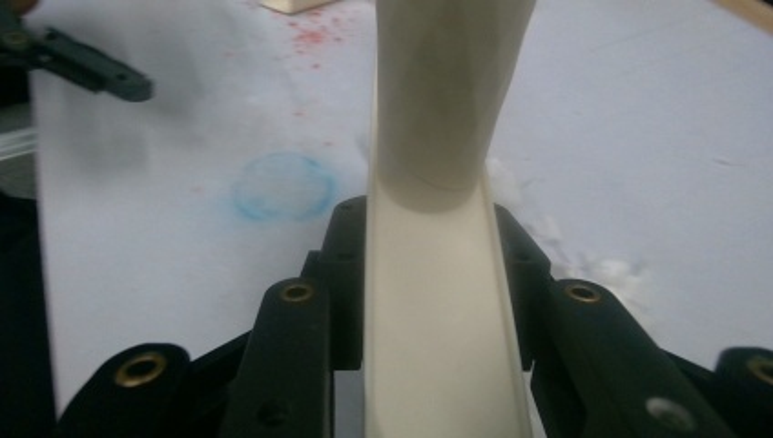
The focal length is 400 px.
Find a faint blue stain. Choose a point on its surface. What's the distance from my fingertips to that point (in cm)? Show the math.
Where the fingertips would meet: pixel (417, 241), depth ≈ 11.2 cm
Faint blue stain: pixel (285, 187), depth ≈ 19.8 cm
Ahead = object depth - fingertip depth = 19.8 - 11.2 = 8.6 cm
Right of the fingertips ≈ -5.9 cm
Down from the fingertips ≈ -2.2 cm
Total distance = sqrt(ahead^2 + right^2 + down^2) = sqrt(8.6^2 + (-5.9)^2 + (-2.2)^2) = 10.7 cm
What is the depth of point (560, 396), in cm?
6.6
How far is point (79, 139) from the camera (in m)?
0.208
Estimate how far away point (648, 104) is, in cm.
25.2
